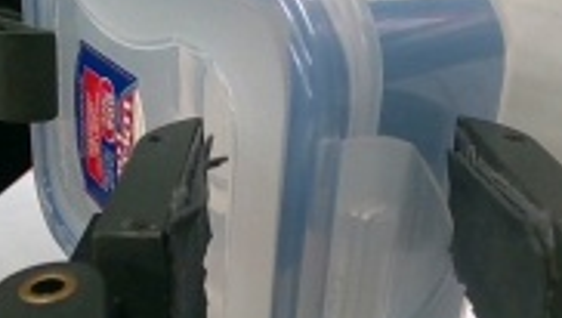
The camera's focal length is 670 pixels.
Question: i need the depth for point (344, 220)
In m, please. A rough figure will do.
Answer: Estimated at 0.09 meters.

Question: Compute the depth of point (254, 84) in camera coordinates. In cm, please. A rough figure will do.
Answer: The camera is 9 centimeters from point (254, 84).

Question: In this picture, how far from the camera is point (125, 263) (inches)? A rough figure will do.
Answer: 3 inches from the camera.

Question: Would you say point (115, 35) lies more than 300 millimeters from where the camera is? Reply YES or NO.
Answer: NO

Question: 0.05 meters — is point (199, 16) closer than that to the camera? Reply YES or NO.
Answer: NO

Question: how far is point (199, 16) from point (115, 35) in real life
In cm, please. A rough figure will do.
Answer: About 5 centimeters apart.

